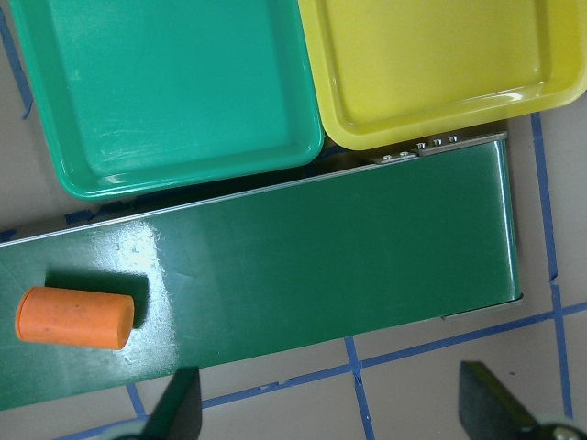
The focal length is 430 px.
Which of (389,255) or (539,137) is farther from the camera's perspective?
(539,137)

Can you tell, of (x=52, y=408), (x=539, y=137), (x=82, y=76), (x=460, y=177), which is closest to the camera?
(x=460, y=177)

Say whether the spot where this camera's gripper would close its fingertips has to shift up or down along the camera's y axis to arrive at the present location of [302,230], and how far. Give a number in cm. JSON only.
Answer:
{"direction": "up", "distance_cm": 4.8}

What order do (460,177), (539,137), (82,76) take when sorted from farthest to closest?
(539,137) → (82,76) → (460,177)

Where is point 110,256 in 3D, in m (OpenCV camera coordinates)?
(-0.161, 0.031, 0.371)

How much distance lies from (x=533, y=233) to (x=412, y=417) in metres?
0.251

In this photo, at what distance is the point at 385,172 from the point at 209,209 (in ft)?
0.506

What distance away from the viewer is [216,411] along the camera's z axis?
18.94 inches

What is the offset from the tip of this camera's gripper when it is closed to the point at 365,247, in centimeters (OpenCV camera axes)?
(5.0, -3.3, 21.9)

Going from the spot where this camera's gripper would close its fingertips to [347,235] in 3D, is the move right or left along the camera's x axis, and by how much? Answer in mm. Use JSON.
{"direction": "right", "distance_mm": 34}

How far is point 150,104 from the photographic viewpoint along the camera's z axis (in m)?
0.407

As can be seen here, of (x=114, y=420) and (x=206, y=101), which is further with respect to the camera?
(x=114, y=420)

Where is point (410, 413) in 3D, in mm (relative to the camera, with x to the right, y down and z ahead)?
(134, 226, 496)

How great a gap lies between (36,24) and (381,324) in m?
0.411

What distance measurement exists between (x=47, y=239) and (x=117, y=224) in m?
0.062

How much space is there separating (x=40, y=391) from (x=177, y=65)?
0.330m

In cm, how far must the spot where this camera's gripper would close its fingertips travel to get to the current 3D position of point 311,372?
33.7

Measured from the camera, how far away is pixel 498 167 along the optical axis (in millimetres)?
370

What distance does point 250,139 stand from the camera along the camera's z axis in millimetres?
420

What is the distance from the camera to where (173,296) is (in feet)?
1.250

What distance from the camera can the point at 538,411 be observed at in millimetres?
507

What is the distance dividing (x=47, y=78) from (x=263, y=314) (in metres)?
0.290

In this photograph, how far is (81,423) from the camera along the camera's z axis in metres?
0.472

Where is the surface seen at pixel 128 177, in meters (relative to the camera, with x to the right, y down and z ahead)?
(-0.162, -0.041, 0.414)

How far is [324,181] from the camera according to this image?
0.366 meters

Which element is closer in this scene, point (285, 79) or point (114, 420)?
point (285, 79)

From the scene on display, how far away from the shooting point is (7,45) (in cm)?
39.1
